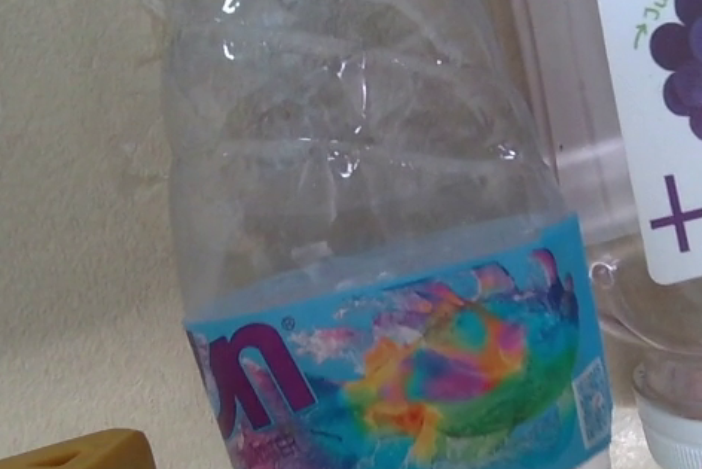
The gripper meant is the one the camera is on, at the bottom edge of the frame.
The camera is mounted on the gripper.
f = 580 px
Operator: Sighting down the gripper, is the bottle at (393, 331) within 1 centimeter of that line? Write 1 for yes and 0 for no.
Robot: 0
